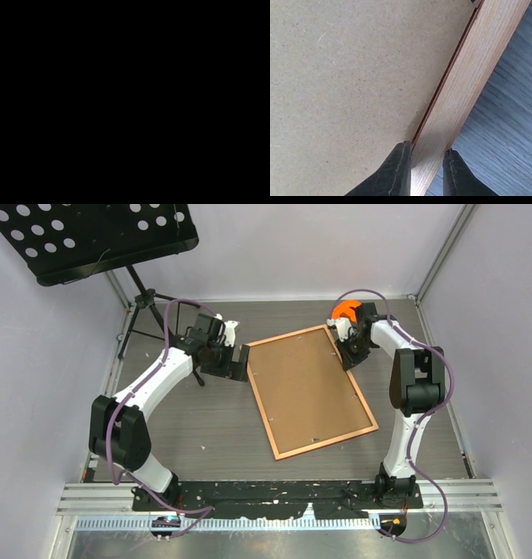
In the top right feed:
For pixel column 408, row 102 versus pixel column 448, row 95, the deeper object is pixel column 408, row 102.
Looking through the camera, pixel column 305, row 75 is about 6.0 inches away.
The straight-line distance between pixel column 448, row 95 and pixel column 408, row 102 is 1.0 inches.
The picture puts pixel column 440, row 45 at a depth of 5.5 inches.
